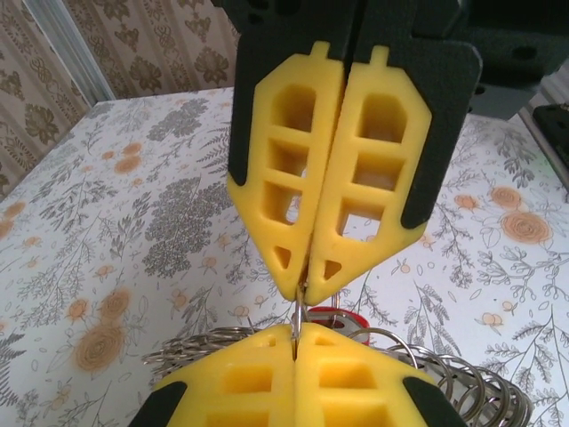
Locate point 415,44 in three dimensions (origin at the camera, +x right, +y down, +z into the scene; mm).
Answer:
(27, -36, 73)

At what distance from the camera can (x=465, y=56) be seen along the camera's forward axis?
7.1 cm

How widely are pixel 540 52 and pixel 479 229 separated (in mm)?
267

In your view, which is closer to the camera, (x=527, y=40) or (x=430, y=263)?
(x=527, y=40)

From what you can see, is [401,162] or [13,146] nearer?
[401,162]

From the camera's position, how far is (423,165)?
0.08 metres

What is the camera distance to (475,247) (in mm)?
312

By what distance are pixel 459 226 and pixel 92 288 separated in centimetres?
37.1

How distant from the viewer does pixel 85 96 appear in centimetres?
70.2

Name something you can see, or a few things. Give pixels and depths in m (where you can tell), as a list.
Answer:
- flowered table [133,222]: 0.413 m
- red key [342,318]: 0.276 m
- keyring [470,391]

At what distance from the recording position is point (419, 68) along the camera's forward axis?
7.4 cm

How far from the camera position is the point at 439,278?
0.972 ft

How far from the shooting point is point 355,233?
343 millimetres

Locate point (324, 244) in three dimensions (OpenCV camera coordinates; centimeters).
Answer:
(0.9, 0.8, 8.9)

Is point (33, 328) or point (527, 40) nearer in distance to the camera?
point (527, 40)

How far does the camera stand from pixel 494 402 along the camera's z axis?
219 mm

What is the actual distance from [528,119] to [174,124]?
50.5 centimetres

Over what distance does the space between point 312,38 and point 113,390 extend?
0.30 metres
